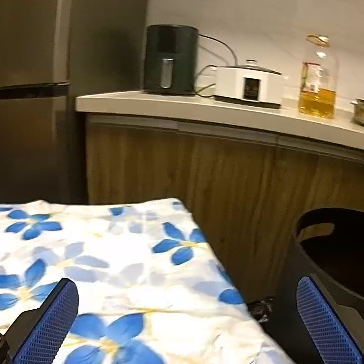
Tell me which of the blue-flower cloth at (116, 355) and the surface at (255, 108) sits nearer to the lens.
The blue-flower cloth at (116, 355).

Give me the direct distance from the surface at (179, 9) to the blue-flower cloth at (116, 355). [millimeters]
1435 mm.

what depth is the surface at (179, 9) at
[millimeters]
1238 mm.

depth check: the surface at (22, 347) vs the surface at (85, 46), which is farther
The surface at (85, 46).

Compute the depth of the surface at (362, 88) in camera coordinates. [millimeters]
1145 mm.

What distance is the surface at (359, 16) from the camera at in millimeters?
1031 mm.

